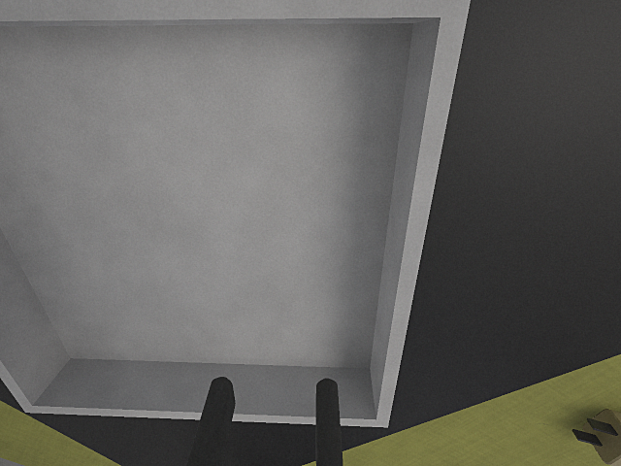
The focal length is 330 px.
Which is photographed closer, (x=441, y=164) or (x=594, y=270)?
(x=441, y=164)

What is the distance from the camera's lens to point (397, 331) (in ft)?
0.457

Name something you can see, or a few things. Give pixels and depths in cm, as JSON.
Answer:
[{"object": "plug", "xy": [604, 439], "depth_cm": 20.7}, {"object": "tray", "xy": [216, 200], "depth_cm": 14.7}]

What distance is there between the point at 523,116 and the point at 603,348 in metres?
0.148

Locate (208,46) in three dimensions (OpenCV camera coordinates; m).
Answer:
(-0.036, -0.066, 0.117)

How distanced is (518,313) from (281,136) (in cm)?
15.2

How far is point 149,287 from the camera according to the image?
0.174 meters

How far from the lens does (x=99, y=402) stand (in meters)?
0.180

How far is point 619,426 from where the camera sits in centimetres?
20.2

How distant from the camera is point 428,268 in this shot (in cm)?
16.4

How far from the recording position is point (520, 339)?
0.184 metres

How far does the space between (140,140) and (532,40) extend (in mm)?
150

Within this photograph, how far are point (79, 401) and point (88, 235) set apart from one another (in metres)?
0.095

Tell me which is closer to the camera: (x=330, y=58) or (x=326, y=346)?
(x=330, y=58)

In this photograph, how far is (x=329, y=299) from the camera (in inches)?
6.78

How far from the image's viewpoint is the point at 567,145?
0.131 m

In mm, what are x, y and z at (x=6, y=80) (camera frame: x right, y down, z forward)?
(-115, -58, 126)
